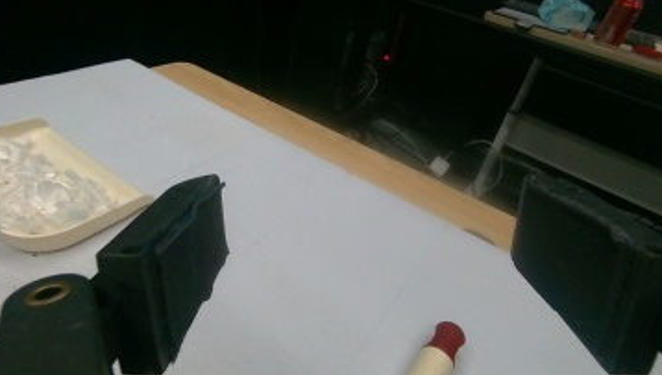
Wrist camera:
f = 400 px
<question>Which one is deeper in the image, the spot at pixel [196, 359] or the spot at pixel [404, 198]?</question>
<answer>Between the spot at pixel [404, 198] and the spot at pixel [196, 359], the greater distance from the camera belongs to the spot at pixel [404, 198].</answer>
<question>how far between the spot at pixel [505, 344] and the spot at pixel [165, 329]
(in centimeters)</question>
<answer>Between the spot at pixel [505, 344] and the spot at pixel [165, 329], the distance is 29.5 cm.</answer>
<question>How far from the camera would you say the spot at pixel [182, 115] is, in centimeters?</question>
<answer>The spot at pixel [182, 115] has a depth from the camera of 49.4 cm.</answer>
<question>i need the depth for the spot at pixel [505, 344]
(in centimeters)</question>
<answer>The distance from the camera to the spot at pixel [505, 344] is 29.9 cm.</answer>
